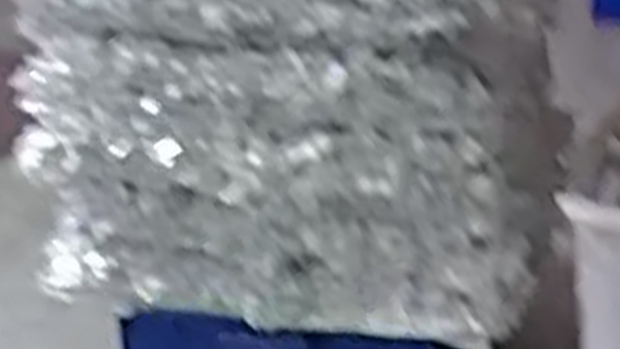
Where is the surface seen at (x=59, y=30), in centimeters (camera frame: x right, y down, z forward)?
(-30.1, -17.3, 164.3)

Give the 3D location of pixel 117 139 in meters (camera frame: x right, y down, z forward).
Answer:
(-0.210, -0.038, 1.502)

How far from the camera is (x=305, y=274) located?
1563mm

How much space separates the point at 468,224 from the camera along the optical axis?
148.9 centimetres

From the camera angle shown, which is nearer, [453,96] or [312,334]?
[453,96]

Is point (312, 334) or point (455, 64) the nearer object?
point (455, 64)

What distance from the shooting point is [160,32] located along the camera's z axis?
1515mm

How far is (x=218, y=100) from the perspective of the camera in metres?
1.51

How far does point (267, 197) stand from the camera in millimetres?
1506

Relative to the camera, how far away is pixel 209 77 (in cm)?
149.9

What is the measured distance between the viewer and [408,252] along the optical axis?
1.55m

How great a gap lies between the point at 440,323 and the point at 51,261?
466 mm

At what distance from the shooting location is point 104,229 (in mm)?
1580

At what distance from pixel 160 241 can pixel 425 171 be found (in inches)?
12.49

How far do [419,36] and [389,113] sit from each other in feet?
0.30

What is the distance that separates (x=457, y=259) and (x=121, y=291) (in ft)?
1.31

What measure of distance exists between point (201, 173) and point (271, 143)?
8.8 cm

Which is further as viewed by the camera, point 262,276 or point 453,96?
point 262,276

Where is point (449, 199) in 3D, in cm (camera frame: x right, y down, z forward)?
(14.8, 2.7, 148.4)

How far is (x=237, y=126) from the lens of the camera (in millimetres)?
1518

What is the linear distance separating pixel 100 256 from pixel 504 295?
462mm
